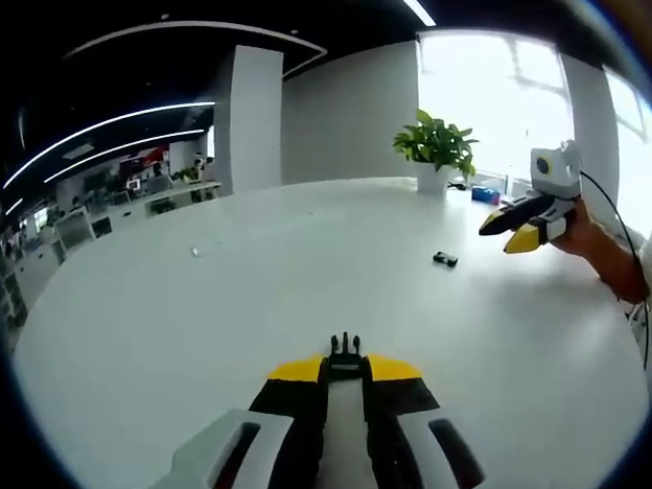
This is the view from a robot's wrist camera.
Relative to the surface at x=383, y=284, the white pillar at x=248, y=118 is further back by 75 inches.
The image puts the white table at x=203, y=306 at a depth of 7 inches.
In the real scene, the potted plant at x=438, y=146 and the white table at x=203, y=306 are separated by 35 inches, point to point.
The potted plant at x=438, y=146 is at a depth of 28 inches.
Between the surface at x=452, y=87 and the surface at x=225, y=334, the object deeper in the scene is the surface at x=452, y=87.
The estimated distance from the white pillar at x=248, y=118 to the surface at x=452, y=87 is 89 inches.
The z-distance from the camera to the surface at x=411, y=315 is 6 inches.
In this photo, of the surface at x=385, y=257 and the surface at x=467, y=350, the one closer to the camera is the surface at x=467, y=350.
